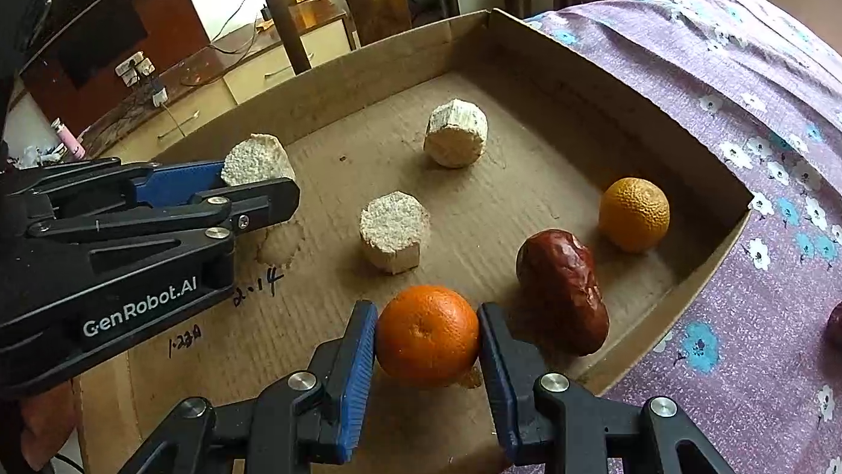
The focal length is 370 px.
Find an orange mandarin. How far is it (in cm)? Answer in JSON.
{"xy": [427, 336], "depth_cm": 10.1}
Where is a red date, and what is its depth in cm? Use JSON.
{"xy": [562, 290], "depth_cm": 11.9}
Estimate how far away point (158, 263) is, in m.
0.07
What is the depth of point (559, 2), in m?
1.16
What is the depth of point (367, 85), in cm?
21.9
